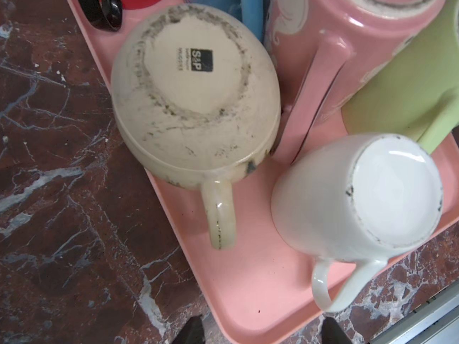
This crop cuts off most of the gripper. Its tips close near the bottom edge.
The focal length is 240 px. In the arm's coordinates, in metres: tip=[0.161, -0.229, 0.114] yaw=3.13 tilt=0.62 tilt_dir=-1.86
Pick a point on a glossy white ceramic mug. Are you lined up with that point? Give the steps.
Glossy white ceramic mug: pixel (357, 205)
Where the gripper would land if lowered straight down: (238, 279)
Offset right in the image: about 0.045 m
Offset up in the image: about 0.049 m
Image right, in the arm's axes = (cos(yaw), sin(yaw)) = (cos(3.13), sin(3.13)) = (-1.000, 0.012)
Image up, in the arm's axes = (-sin(yaw), cos(yaw)) = (-0.012, -1.000)
Move = offset right * image right + offset up * image up = 0.045 * (-1.000, 0.012) + 0.049 * (-0.012, -1.000) = (-0.046, -0.048) m
Target = tip + move = (0.161, -0.229) + (-0.046, -0.048) = (0.115, -0.277) m
Length of the move = sqrt((-0.046)^2 + (-0.048)^2) = 0.066 m
Lined up (within 0.02 m)? 0.066 >= 0.02, so no
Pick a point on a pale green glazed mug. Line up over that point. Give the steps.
Pale green glazed mug: pixel (442, 69)
Where the gripper would land if lowered straight down: (238, 279)
Offset right in the image: about 0.112 m
Offset up in the image: about 0.127 m
Image right, in the arm's axes = (cos(yaw), sin(yaw)) = (cos(3.13), sin(3.13)) = (-1.000, 0.012)
Image up, in the arm's axes = (-sin(yaw), cos(yaw)) = (-0.012, -1.000)
Move = offset right * image right + offset up * image up = 0.112 * (-1.000, 0.012) + 0.127 * (-0.012, -1.000) = (-0.114, -0.126) m
Target = tip + move = (0.161, -0.229) + (-0.114, -0.126) = (0.047, -0.355) m
Length of the move = sqrt((-0.114)^2 + (-0.126)^2) = 0.170 m
Lined up already (within 0.02 m)? 0.170 >= 0.02, so no
